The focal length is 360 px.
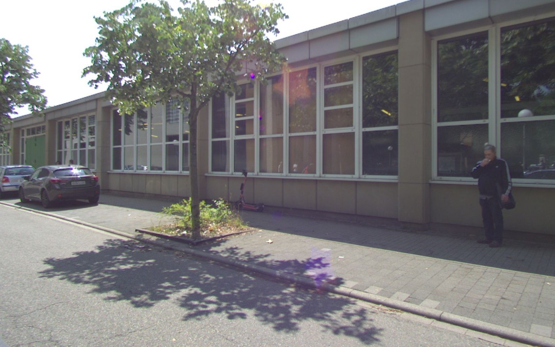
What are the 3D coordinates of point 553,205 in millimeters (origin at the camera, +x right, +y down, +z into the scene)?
(4913, 541, 6642)

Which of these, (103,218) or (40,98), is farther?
(40,98)

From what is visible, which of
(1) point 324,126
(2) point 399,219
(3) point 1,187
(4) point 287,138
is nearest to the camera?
(2) point 399,219

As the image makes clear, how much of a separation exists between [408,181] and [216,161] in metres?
7.35

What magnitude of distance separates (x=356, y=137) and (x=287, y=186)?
2.45 meters

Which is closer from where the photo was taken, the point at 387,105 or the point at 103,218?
the point at 103,218

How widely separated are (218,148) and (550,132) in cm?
950

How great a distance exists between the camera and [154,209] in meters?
12.1

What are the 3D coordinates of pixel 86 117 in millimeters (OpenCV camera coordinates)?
(-10568, -3035, 19556)

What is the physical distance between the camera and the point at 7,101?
18063mm

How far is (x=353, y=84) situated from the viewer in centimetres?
921

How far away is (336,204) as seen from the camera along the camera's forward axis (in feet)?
30.9

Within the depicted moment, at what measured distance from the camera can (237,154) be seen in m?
12.2

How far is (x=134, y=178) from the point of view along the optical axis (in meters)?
16.0

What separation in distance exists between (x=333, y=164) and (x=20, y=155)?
28.0 meters

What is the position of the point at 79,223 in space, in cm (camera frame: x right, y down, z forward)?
(-526, 131, 948)

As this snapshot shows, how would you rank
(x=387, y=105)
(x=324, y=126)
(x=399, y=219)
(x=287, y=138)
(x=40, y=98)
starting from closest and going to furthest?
(x=399, y=219)
(x=324, y=126)
(x=287, y=138)
(x=387, y=105)
(x=40, y=98)

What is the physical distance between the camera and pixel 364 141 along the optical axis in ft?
29.7

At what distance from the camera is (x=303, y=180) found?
32.7 ft

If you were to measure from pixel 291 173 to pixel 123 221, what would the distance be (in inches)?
194

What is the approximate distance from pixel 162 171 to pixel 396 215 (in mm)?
9798

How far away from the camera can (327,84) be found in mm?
9891
